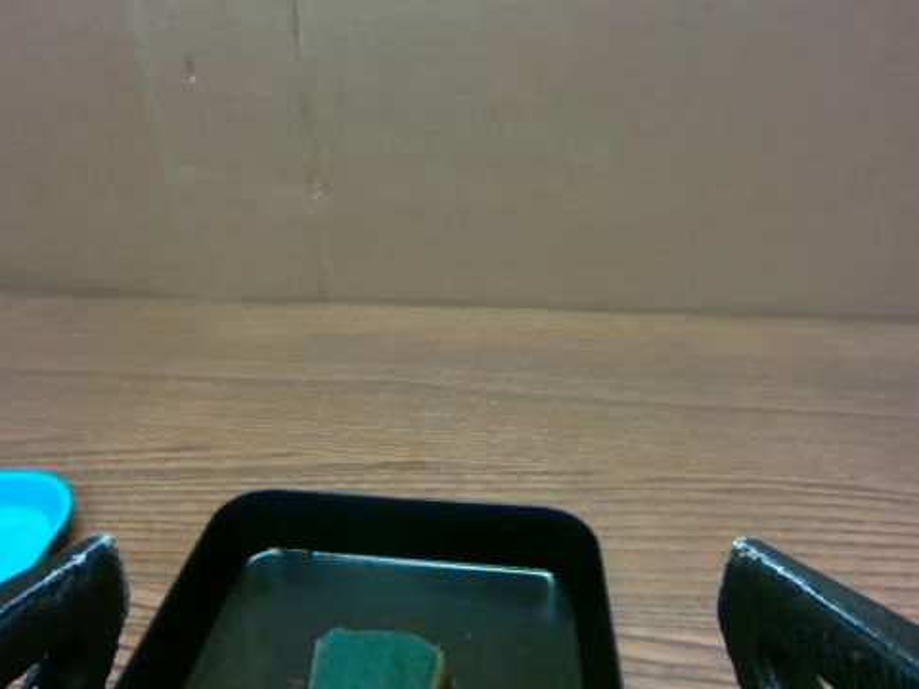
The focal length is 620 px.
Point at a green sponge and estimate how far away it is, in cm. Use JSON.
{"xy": [362, 659], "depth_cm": 24.7}
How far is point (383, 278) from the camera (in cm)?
63.7
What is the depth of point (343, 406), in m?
0.47
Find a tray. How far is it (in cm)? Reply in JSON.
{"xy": [470, 575], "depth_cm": 31.9}
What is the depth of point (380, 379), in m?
0.51
